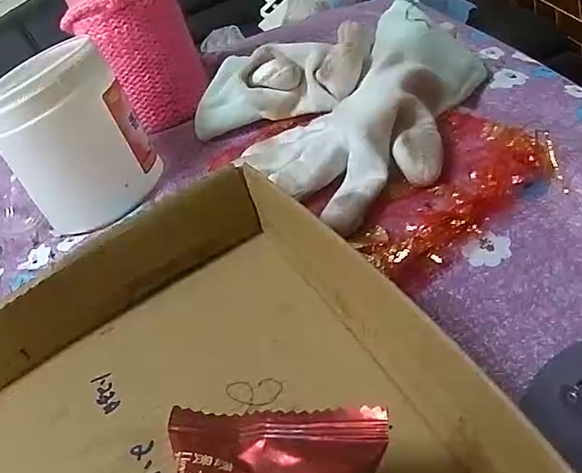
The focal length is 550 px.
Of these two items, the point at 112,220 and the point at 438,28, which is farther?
the point at 112,220

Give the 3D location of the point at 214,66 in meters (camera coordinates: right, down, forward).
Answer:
(-0.060, -0.143, 0.437)

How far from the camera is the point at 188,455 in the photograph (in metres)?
0.107

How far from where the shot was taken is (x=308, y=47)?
0.319m

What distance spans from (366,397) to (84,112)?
0.224m

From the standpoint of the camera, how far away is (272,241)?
0.254 meters

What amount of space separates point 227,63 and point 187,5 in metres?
1.026

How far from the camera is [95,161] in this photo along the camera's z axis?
30.9 cm

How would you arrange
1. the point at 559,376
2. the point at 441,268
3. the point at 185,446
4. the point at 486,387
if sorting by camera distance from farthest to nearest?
the point at 441,268 → the point at 559,376 → the point at 486,387 → the point at 185,446

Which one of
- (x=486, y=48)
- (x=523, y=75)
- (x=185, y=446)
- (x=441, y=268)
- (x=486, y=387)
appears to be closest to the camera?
(x=185, y=446)

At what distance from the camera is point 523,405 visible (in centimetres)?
16.1

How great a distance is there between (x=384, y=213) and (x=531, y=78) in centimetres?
15.2

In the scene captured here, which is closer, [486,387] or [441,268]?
[486,387]

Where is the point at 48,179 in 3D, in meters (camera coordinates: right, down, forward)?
(-0.142, -0.040, 0.306)

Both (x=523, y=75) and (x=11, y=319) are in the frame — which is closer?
(x=11, y=319)

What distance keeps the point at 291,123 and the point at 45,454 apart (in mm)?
229

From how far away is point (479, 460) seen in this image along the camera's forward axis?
13.9 cm

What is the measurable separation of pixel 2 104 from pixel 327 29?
0.294 m

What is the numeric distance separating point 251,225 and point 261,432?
0.155 metres

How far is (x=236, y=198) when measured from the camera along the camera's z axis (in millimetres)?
251

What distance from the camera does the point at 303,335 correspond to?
0.207m

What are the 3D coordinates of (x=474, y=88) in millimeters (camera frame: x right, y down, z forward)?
(105, -91, 302)

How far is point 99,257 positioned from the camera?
0.765 ft
